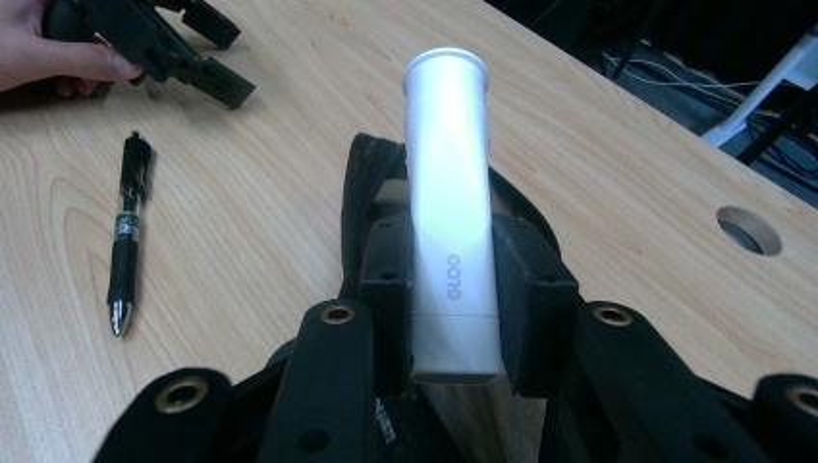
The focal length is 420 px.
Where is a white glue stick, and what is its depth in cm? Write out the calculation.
Pixel: (448, 193)
Endpoints: (411, 217), (490, 213)
Size in pixels = √((490 - 411)² + (217 - 213)²) = 79 px
Actual size ≈ 2.0 cm
Depth = focal length × actual size / size in pixels = 420 × 2.0 / 79 = 10.6 cm
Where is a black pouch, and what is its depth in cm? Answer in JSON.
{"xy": [361, 193], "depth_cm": 18.9}
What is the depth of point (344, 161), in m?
0.303
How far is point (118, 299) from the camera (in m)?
0.206
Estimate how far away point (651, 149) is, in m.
0.375
